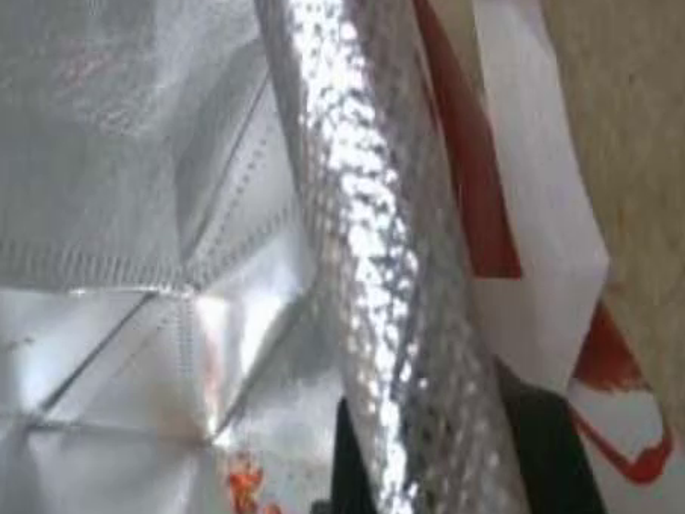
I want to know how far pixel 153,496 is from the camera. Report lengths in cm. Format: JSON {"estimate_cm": 29.5}
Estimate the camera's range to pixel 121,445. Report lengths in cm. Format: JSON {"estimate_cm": 30.9}
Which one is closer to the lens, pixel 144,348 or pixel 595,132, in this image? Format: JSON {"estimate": "pixel 144,348"}
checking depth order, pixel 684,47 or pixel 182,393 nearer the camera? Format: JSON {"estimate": "pixel 182,393"}
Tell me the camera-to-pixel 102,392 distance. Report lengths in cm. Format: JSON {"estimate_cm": 30.8}
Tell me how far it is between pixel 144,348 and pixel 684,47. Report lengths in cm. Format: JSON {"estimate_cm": 50.1}
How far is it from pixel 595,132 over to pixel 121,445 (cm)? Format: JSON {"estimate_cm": 44.0}
